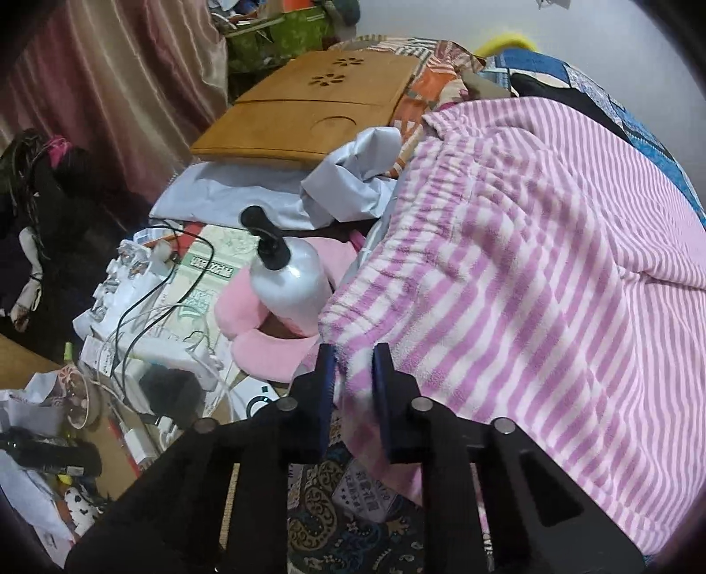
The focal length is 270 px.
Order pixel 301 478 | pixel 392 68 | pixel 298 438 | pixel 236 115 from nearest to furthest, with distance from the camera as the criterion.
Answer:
pixel 298 438, pixel 301 478, pixel 236 115, pixel 392 68

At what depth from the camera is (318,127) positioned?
364 mm

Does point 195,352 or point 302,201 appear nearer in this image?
point 195,352

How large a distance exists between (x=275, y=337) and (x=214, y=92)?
4.527ft

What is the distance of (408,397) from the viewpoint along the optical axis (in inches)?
3.19

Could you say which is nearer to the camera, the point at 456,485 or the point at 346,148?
the point at 456,485

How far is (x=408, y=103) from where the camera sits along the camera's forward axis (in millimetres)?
456

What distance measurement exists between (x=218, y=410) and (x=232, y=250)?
0.230 m

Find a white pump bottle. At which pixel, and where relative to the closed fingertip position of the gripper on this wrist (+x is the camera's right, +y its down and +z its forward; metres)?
[287,278], offset (-0.056, -0.041, 0.095)

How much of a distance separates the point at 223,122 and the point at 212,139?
2.10 inches

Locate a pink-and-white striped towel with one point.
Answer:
(529, 273)

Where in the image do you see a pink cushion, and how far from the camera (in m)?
(260,344), 0.294 m

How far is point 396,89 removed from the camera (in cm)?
41.3

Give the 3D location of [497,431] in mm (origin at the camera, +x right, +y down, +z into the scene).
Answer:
(41, 42, 62)

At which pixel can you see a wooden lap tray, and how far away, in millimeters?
(309,115), 382 millimeters

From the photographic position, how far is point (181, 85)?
32.42 inches

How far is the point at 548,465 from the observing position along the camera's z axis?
45 millimetres

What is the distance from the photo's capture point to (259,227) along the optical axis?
17.8cm

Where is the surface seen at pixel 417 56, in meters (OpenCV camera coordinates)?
(0.200, -0.720, 0.608)

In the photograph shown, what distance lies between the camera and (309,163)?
13.60 inches

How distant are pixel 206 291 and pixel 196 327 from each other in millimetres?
54
